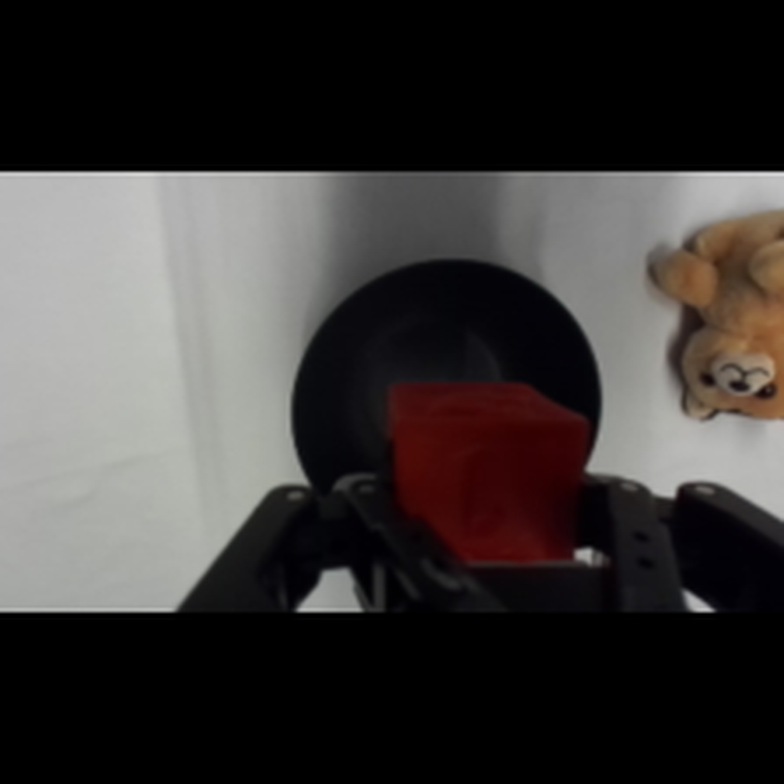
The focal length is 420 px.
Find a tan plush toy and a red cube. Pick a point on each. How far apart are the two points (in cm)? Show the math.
Tan plush toy: at (733, 316), depth ≈ 24.7 cm
Red cube: at (484, 470), depth ≈ 11.8 cm
Gap in the image plane ≈ 18.6 cm
Depth gap = 24.7 - 11.8 = 12.9 cm
Distance = √(gap in the image plane² + depth gap²) = √(18.6² + 12.9²) = 22.6 cm
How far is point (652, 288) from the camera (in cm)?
28.5
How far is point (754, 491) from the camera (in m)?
0.32
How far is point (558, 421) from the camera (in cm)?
11.8
